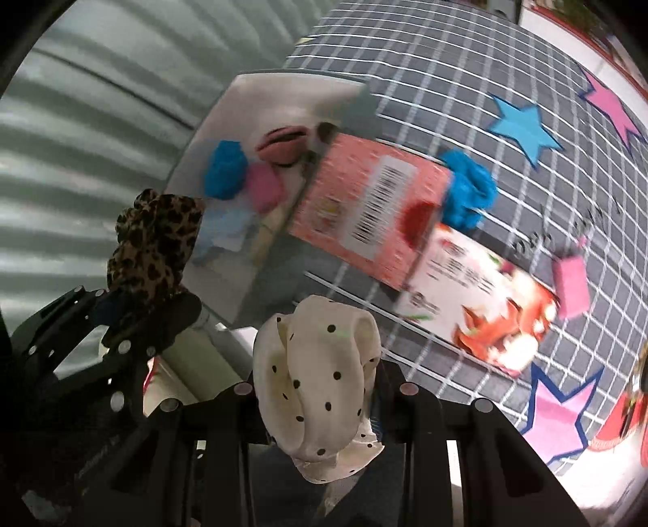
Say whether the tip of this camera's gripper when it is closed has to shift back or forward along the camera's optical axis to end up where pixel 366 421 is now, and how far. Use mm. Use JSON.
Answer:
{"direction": "back", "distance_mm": 48}

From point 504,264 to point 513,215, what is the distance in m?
0.101

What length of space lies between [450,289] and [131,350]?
0.222 m

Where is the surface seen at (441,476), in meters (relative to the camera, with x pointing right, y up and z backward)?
(0.028, -0.048, -0.041)

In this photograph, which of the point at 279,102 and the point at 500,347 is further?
the point at 279,102

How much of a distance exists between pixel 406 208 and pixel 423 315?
0.110m

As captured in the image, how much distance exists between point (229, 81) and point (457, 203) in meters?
0.954

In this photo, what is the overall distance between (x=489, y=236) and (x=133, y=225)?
316 mm

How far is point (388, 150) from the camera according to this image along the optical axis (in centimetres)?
13.2

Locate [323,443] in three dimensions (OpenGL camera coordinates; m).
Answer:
(-0.001, -0.052, -0.066)

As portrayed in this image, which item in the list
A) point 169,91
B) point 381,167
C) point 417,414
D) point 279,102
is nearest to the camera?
point 417,414

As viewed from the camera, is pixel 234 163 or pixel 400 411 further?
pixel 234 163

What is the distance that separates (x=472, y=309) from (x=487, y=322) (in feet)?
0.060

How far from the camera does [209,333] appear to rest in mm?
1011

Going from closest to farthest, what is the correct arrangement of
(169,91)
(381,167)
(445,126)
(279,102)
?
1. (381,167)
2. (445,126)
3. (279,102)
4. (169,91)

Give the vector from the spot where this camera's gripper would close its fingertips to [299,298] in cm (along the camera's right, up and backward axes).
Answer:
(-3.4, 1.1, -17.1)

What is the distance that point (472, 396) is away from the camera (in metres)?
0.229

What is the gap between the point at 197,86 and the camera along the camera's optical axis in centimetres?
59.0

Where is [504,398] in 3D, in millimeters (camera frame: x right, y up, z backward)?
(212, -145, -216)

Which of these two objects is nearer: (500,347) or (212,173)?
(500,347)

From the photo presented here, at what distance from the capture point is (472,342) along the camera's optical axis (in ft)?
0.611

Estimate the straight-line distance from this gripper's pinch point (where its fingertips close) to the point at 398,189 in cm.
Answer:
9.4

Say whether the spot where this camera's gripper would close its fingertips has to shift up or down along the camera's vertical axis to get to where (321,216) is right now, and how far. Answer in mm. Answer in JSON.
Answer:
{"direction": "up", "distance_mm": 72}

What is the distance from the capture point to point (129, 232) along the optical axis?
94mm

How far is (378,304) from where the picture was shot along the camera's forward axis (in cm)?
27.5

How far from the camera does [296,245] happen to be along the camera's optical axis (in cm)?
23.9

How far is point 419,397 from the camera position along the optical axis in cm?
7.2
